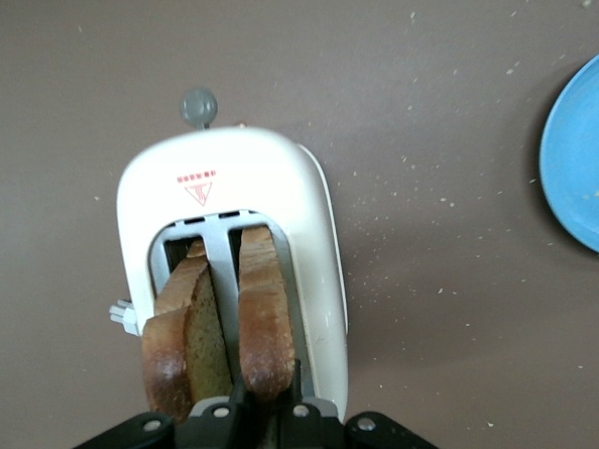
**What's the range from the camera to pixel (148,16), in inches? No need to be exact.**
Estimated at 15 in.

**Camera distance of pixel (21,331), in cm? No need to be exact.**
The depth is 43 cm.

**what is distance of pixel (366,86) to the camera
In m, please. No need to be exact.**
Its depth is about 0.37 m.

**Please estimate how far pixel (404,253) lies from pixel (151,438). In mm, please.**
It's about 320 mm.

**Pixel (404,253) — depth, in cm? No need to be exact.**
That's 39 cm.

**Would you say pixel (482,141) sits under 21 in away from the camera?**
Yes

